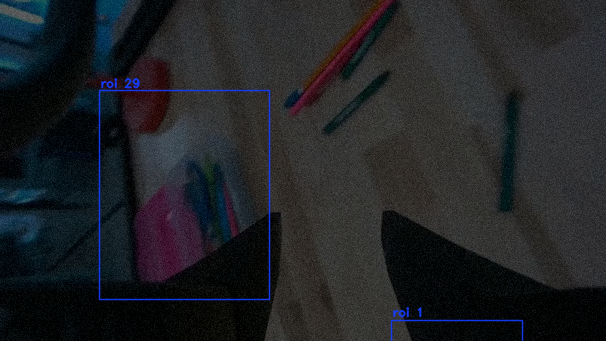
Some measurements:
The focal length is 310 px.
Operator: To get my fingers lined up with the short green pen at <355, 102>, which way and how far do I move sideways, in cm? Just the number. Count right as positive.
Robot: 3.9
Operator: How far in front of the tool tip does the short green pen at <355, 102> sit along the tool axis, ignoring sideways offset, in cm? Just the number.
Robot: 20.8
